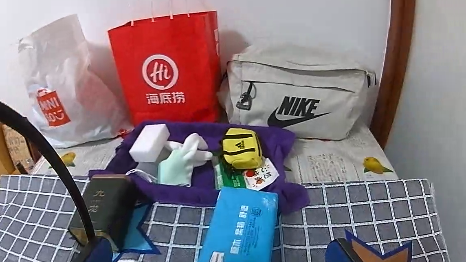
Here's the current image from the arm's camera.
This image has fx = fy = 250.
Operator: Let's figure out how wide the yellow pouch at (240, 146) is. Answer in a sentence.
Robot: The estimated width of the yellow pouch at (240, 146) is 74 mm.
